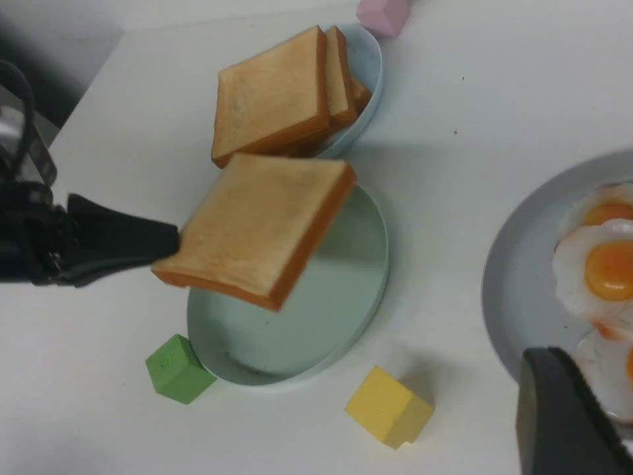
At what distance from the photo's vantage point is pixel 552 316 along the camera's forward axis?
1.170 feet

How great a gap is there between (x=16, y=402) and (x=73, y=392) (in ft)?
0.259

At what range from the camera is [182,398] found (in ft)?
1.583

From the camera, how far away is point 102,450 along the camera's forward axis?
0.515 m

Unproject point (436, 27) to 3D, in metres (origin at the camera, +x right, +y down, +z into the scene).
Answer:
(0.112, -0.197, 0.559)

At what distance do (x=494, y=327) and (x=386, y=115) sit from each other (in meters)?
0.244

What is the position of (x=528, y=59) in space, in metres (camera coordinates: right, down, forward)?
(0.172, -0.145, 0.478)

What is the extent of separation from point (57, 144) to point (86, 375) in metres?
0.396

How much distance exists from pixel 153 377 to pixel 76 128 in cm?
48.8

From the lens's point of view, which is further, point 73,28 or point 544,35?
point 73,28

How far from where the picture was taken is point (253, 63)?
0.599 m

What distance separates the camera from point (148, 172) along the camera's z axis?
69.4 cm

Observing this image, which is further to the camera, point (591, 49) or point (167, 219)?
point (167, 219)

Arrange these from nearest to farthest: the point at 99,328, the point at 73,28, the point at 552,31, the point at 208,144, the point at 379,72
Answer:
the point at 552,31
the point at 379,72
the point at 99,328
the point at 208,144
the point at 73,28

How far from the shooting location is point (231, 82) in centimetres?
60.3

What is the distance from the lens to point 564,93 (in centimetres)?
44.2

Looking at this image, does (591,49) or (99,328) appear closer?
(591,49)

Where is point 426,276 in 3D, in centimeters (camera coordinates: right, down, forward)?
(8.0, 2.8, 42.7)

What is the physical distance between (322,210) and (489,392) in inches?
6.19

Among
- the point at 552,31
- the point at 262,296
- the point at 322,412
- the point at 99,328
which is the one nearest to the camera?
the point at 262,296

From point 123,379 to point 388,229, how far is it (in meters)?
0.272

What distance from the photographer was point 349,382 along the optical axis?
0.418 meters

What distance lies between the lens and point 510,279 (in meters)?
0.381
